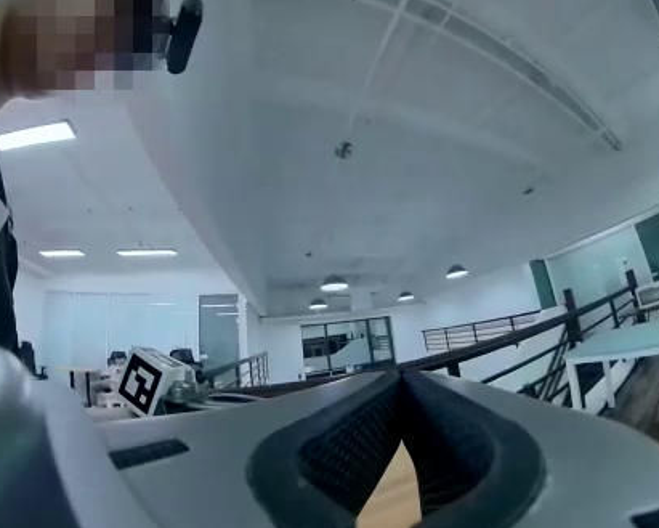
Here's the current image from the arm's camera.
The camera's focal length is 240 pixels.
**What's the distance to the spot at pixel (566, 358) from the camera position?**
3.7 ft.

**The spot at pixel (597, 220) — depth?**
8.6 ft.

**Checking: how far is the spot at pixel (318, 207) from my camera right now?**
14.4 ft.

